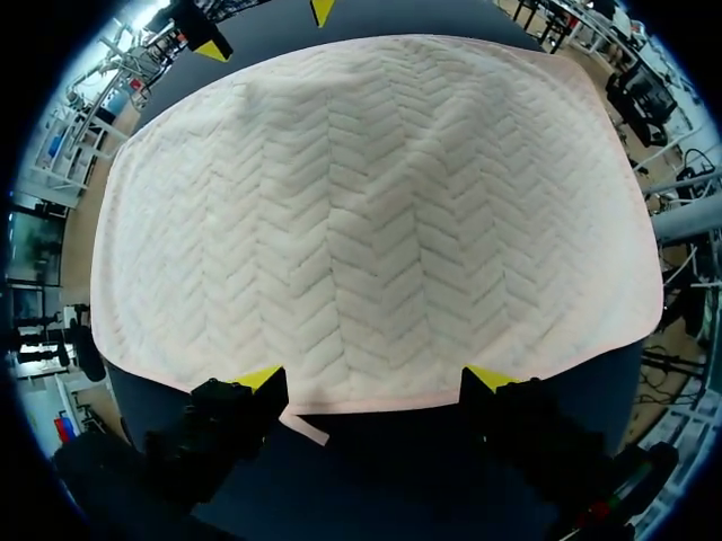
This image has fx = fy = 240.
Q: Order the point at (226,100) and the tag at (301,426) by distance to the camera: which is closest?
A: tag at (301,426)
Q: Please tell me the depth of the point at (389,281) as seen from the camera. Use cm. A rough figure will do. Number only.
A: 14
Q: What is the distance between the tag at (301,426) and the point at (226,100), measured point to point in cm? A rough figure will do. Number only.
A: 30
